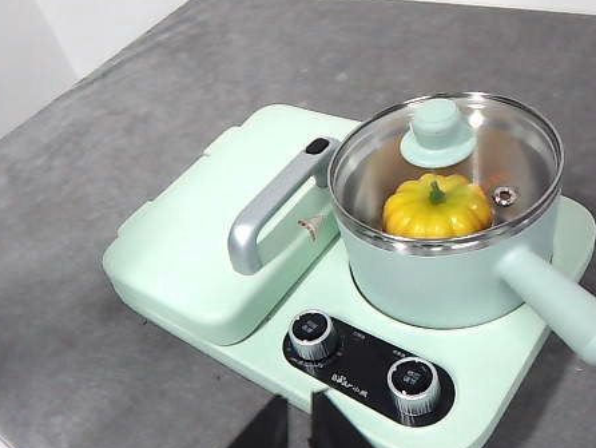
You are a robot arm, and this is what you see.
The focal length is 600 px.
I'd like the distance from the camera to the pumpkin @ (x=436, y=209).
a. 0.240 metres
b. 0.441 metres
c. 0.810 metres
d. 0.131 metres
b
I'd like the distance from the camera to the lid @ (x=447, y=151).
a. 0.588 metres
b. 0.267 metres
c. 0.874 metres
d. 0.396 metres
d
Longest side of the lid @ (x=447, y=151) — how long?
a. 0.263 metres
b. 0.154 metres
b
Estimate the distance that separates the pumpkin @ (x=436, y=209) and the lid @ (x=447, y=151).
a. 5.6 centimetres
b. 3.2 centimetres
a
